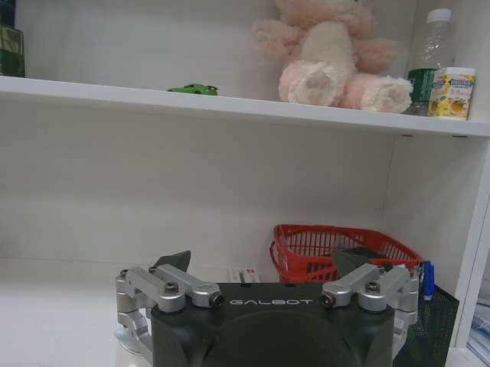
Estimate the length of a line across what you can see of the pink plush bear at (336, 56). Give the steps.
Actual span: about 22.0 cm
Opposite edges: (267, 56), (395, 56)
Span in pixels = 395 - 267 = 128 px
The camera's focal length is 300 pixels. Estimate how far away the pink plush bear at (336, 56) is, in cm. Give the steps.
Distance = focal length * actual span / span in pixels = 300 * 22.0 / 128 = 51.6 cm
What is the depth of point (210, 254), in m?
0.667
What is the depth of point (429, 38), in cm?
49.1
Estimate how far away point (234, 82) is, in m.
0.608
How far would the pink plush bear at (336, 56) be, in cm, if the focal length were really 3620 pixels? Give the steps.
Distance = focal length * actual span / span in pixels = 3620 * 22.0 / 128 = 622.2 cm
